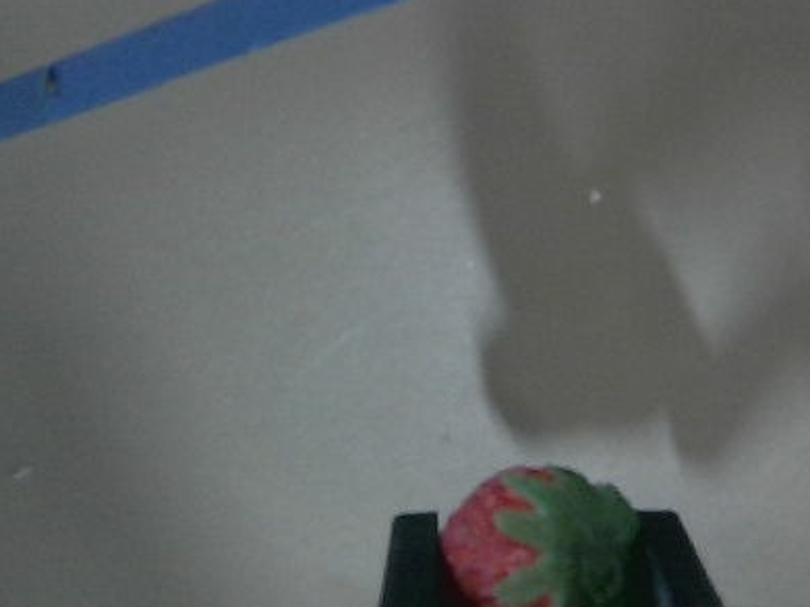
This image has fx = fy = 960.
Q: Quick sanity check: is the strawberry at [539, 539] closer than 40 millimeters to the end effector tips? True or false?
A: true
